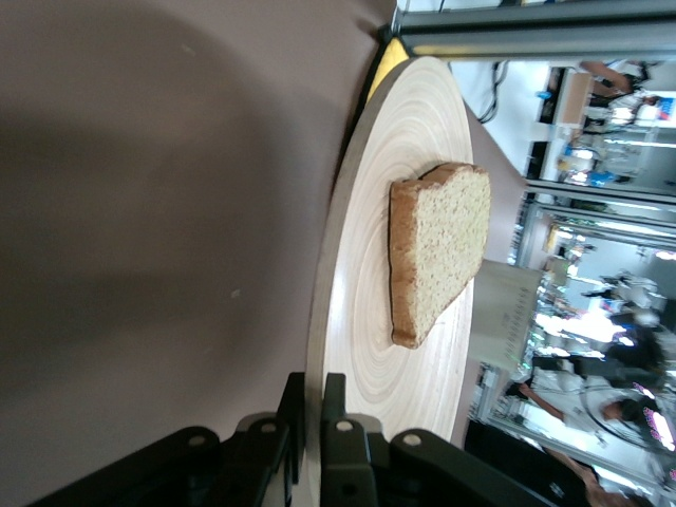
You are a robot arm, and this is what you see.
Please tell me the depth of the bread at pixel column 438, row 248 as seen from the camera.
Roughly 257mm.
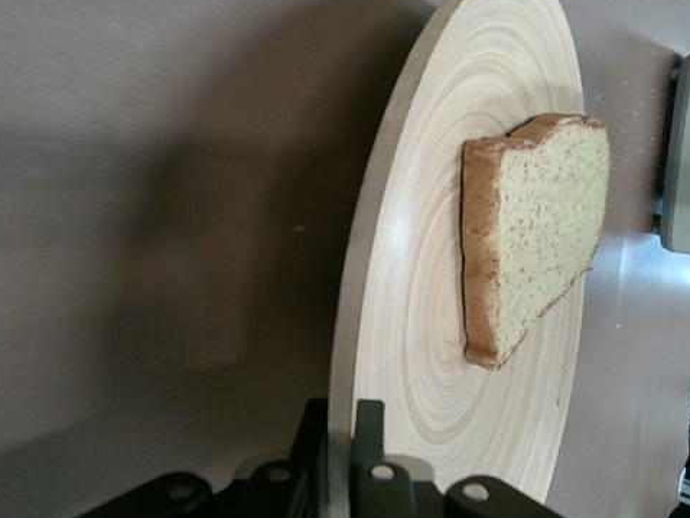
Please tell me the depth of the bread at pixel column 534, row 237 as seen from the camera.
Roughly 264mm.
